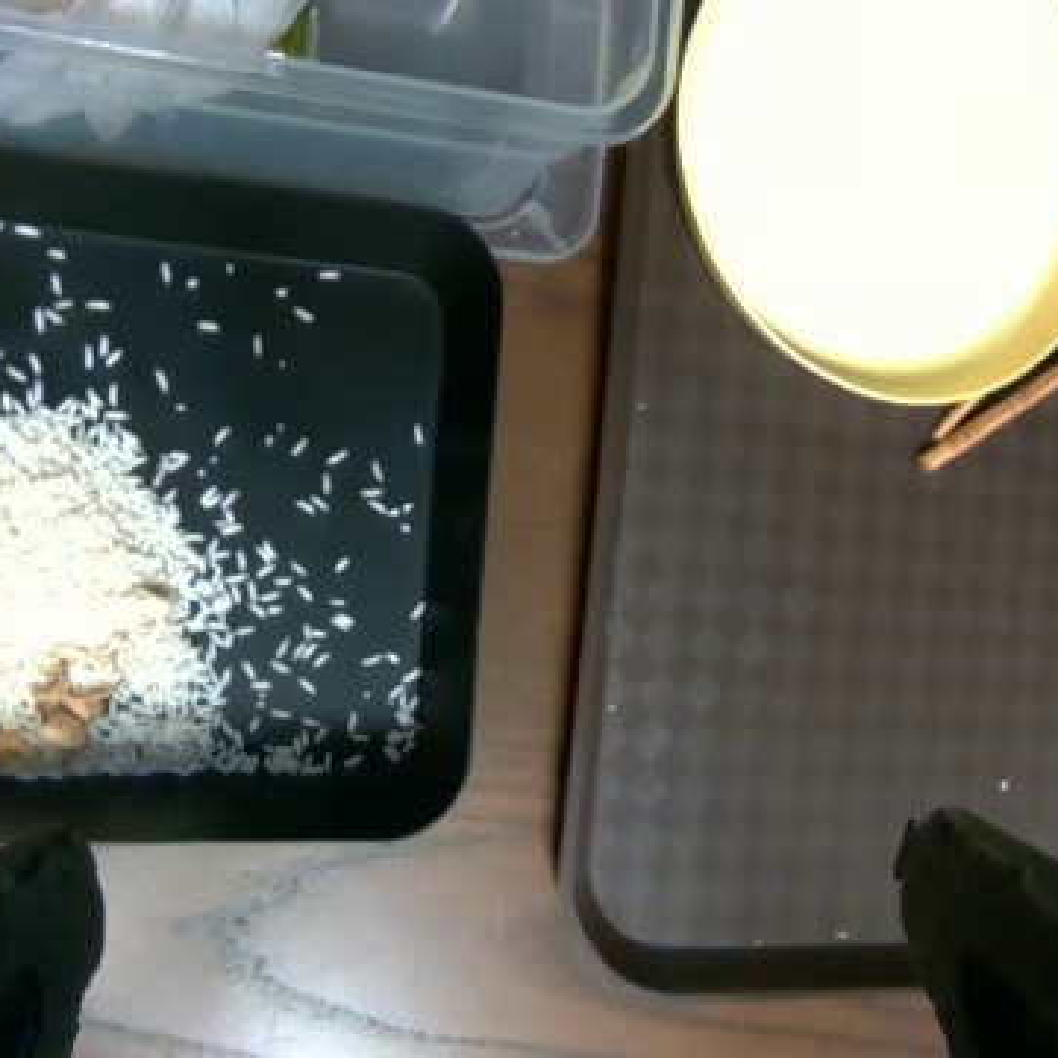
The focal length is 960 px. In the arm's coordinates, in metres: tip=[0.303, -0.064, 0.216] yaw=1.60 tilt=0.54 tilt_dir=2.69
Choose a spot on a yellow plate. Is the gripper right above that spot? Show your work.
Yellow plate: pixel (900, 121)
Spot straight below the gripper: (305, 644)
Gap right in the picture ≈ 0.219 m
Gap up in the picture ≈ 0.197 m
Picture right, in the arm's axes = (cos(yaw), sin(yaw)) = (cos(1.60), sin(1.60)) = (-0.029, 1.000)
Picture up, in the arm's axes = (-sin(yaw), cos(yaw)) = (-1.000, -0.029)
Move = gap right · picture right + gap up · picture up = 0.219 · (-0.029, 1.000) + 0.197 · (-1.000, -0.029) = (-0.203, 0.213) m
New position = tip + move = (0.303, -0.064) + (-0.203, 0.213) = (0.100, 0.149) m
Length of the move = √((-0.203)² + 0.213²) = 0.294 m
Lined up (within 0.02 m)? 0.294 ≥ 0.02, so no
